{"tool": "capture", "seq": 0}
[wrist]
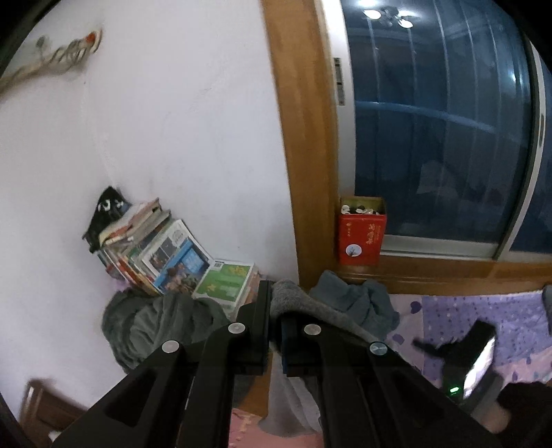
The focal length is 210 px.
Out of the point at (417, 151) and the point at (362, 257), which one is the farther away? point at (362, 257)
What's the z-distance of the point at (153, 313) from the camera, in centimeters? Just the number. 43.8
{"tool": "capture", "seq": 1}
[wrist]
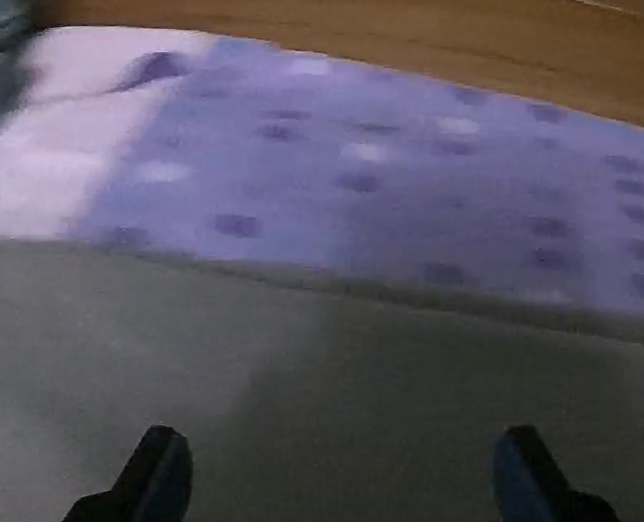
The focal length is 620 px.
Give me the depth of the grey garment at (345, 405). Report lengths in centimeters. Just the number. 18.3
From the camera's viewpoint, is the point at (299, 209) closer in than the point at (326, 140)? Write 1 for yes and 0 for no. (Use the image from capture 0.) 0
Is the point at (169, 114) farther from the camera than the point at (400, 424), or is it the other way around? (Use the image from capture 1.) point at (169, 114)
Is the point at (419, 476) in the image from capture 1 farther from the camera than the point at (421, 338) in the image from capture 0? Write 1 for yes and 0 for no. 0
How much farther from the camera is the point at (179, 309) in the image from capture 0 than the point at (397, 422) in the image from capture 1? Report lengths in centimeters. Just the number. 24.7
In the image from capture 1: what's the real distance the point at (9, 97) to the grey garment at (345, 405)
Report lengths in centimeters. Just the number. 25.9
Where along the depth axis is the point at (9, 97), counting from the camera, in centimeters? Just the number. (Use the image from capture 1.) 30.7
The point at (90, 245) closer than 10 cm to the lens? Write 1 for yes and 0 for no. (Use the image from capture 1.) 0
